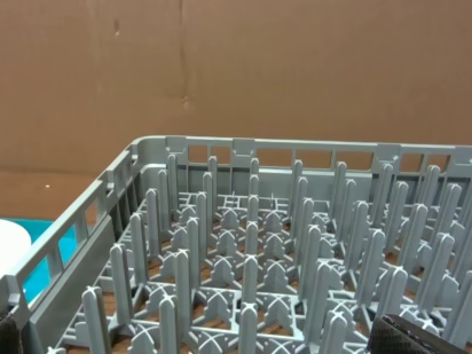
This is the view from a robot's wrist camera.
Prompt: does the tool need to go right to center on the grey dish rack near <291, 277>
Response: Yes

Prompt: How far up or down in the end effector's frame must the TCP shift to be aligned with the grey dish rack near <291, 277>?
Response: Down by 6.5 inches

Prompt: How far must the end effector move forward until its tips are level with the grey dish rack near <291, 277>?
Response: 9.6 inches

